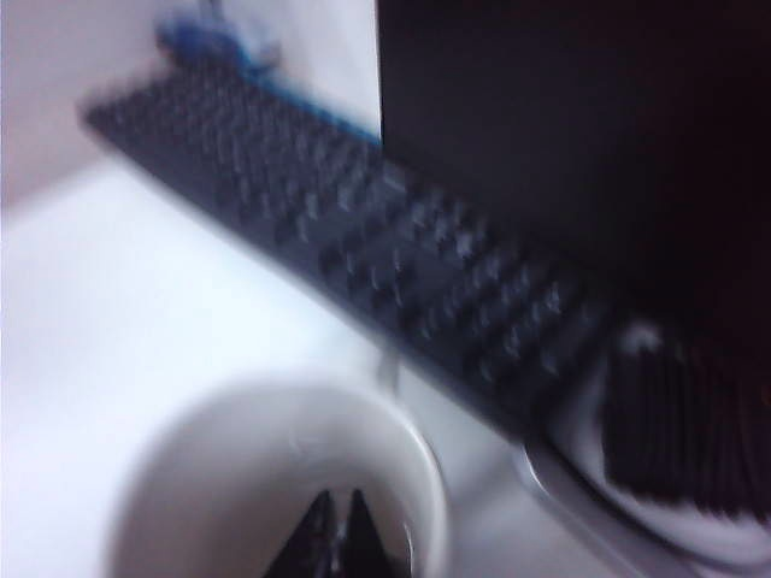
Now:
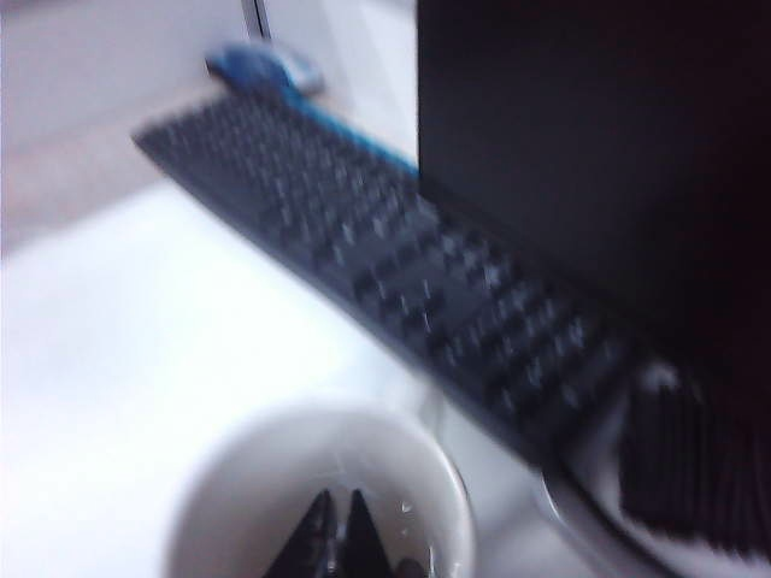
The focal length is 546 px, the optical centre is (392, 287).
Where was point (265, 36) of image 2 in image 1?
[217, 3]
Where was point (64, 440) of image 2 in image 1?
[13, 439]
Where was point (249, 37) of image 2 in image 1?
[200, 6]
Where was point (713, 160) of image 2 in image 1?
[698, 95]
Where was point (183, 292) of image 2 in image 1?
[137, 276]
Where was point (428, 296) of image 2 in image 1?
[398, 269]
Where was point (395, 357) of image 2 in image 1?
[367, 333]
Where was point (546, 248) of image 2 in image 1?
[519, 208]
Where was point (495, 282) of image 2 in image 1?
[467, 251]
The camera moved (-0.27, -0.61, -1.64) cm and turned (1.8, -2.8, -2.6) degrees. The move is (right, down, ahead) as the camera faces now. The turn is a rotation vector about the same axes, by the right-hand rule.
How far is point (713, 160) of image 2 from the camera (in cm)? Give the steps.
Match in image 1: (698, 95)
Lens distortion: small
Without the rotation = (698, 95) rotated by (-1.8, 2.8, 2.6) degrees = (739, 124)
Parallax in y = 124 − 160 = -36 px
Pixels from centre = 124 − 287 = -163 px
Depth = (focal length × move down − pixels from centre × move ahead) / parallax = (546 × (-0.61) − (-163) × (-1.64)) / (-36) = (-333.06 − 267.32) / (-36) = -600.38 / (-36) = 16.7 cm
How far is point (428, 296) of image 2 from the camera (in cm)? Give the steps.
Match in image 1: (398, 269)
Lens distortion: small
Without the rotation = (398, 269) rotated by (-1.8, 2.8, 2.6) degrees = (425, 287)
Parallax in y = 287 − 296 = -9 px, too small to triangulate
Estimated depth ≈ 33.2 cm
